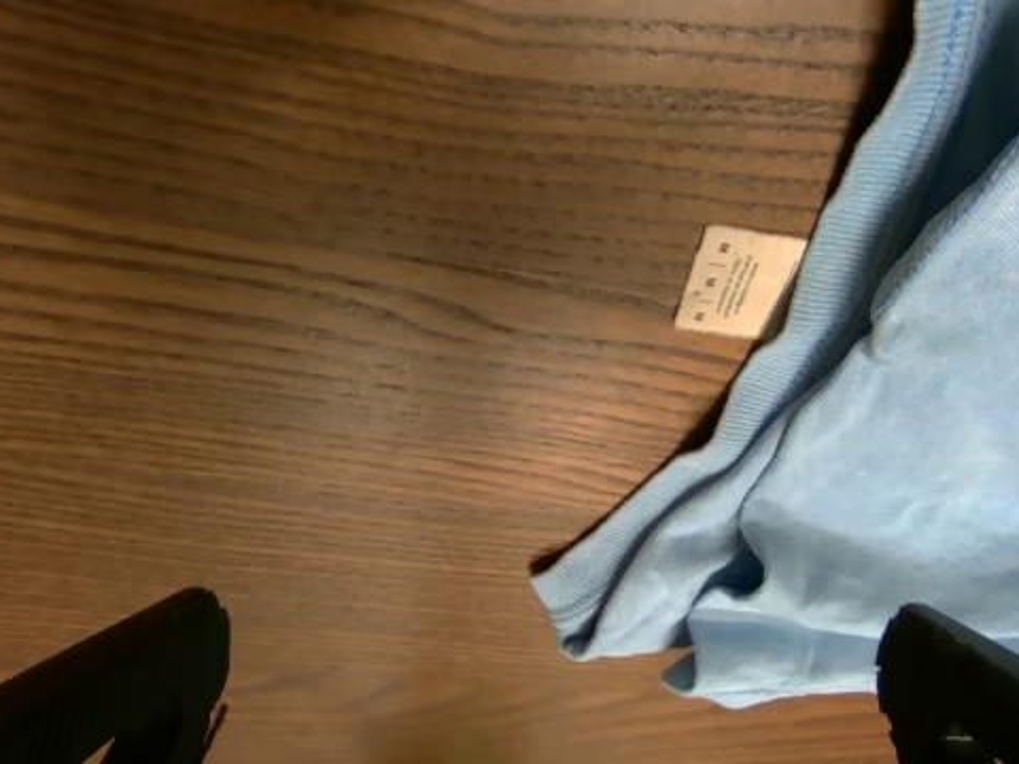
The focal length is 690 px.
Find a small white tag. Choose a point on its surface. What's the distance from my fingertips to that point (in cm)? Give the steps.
Where the fingertips would meet: at (552, 628), depth ≈ 9.5 cm
Small white tag: at (748, 262), depth ≈ 15.5 cm
Forward = object depth - fingertip depth = 15.5 - 9.5 = 6.0 cm
Right of the fingertips ≈ 4.4 cm
Down from the fingertips ≈ -6.1 cm
Straight-line distance = sqrt(forward^2 + right^2 + down^2) = sqrt(6.0^2 + 4.4^2 + (-6.1)^2) = 9.6 cm
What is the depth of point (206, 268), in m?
0.146
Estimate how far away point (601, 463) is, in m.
0.189
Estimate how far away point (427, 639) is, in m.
0.231
